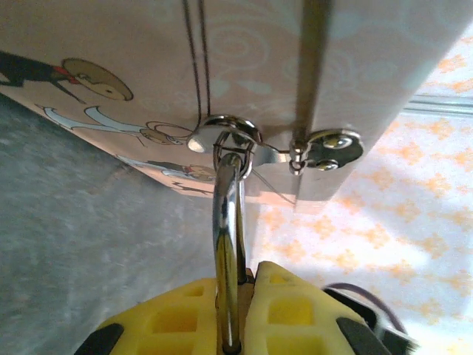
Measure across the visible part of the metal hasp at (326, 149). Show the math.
Actual size ≈ 1.6 cm
Edges: (290, 156), (361, 144)
Size in the image = √((361 - 290)² + (156 - 144)²) = 72 px
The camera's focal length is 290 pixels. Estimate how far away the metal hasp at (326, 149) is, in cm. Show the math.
Distance from the camera = focal length × actual size / size in the image = 290 × 1.6 / 72 = 6.4 cm
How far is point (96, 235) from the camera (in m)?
0.12
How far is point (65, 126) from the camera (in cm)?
8.2
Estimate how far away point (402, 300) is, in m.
0.65
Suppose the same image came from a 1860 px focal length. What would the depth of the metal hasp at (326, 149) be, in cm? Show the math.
Distance from the camera = focal length × actual size / size in the image = 1860 × 1.6 / 72 = 41.3 cm
